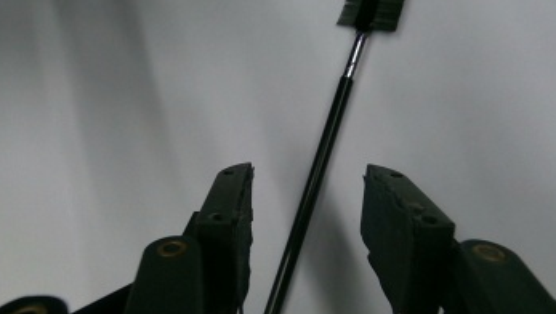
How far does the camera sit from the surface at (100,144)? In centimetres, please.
16.1
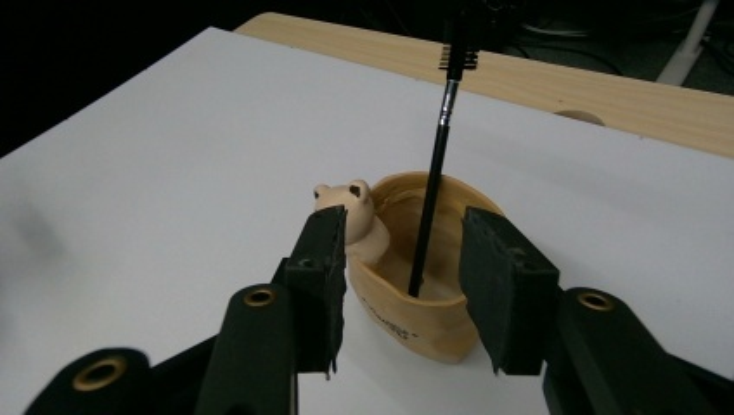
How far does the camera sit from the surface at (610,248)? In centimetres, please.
22.1
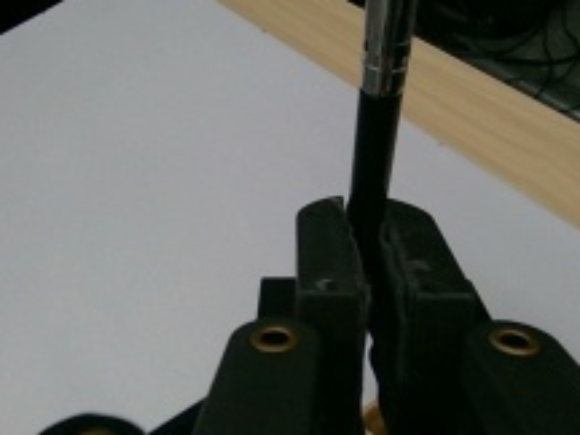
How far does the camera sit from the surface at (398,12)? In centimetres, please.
7.6
